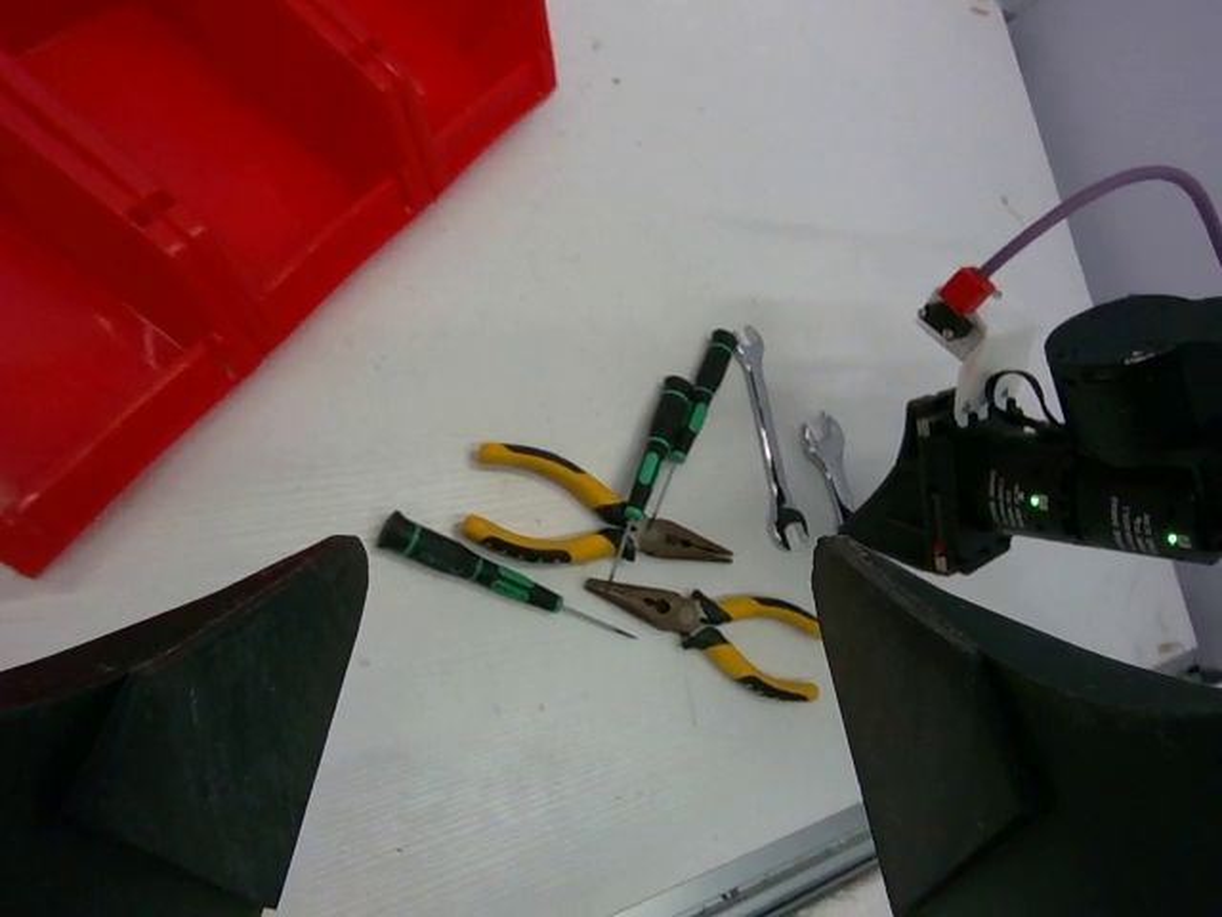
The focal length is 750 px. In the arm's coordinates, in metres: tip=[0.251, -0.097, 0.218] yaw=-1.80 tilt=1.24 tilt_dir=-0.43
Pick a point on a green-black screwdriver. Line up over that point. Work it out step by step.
Green-black screwdriver: pixel (405, 535)
Spot straight below the gripper: (358, 634)
Gap right in the image: about 0.014 m
Gap up in the image: about 0.044 m
Image right, in the arm's axes = (cos(yaw), sin(yaw)) = (cos(-1.80), sin(-1.80)) = (-0.227, -0.974)
Image up, in the arm's axes = (-sin(yaw), cos(yaw)) = (0.974, -0.227)
Move = gap right * image right + gap up * image up = 0.014 * (-0.227, -0.974) + 0.044 * (0.974, -0.227) = (0.040, -0.024) m
New position = tip + move = (0.251, -0.097) + (0.040, -0.024) = (0.291, -0.121) m
Length of the move = sqrt(0.040^2 + (-0.024)^2) = 0.047 m
Lined up already (within 0.02 m)? 0.047 >= 0.02, so no
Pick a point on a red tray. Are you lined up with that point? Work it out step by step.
Red tray: pixel (210, 157)
Spot straight below the gripper: (358, 634)
Gap right in the image: about -0.091 m
Gap up in the image: about 0.220 m
Image right, in the arm's axes = (cos(yaw), sin(yaw)) = (cos(-1.80), sin(-1.80)) = (-0.227, -0.974)
Image up, in the arm's axes = (-sin(yaw), cos(yaw)) = (0.974, -0.227)
Move = gap right * image right + gap up * image up = -0.091 * (-0.227, -0.974) + 0.220 * (0.974, -0.227) = (0.235, 0.039) m
New position = tip + move = (0.251, -0.097) + (0.235, 0.039) = (0.486, -0.058) m
Length of the move = sqrt(0.235^2 + 0.039^2) = 0.238 m
Lined up (within 0.02 m)? 0.238 >= 0.02, so no
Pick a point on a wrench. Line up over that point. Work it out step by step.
Wrench: pixel (749, 352)
Spot straight below the gripper: (358, 634)
Gap right in the image: about 0.233 m
Gap up in the image: about 0.191 m
Image right, in the arm's axes = (cos(yaw), sin(yaw)) = (cos(-1.80), sin(-1.80)) = (-0.227, -0.974)
Image up, in the arm's axes = (-sin(yaw), cos(yaw)) = (0.974, -0.227)
Move = gap right * image right + gap up * image up = 0.233 * (-0.227, -0.974) + 0.191 * (0.974, -0.227) = (0.133, -0.270) m
New position = tip + move = (0.251, -0.097) + (0.133, -0.270) = (0.384, -0.367) m
Length of the move = sqrt(0.133^2 + (-0.270)^2) = 0.301 m
Lined up already (within 0.02 m)? 0.301 >= 0.02, so no
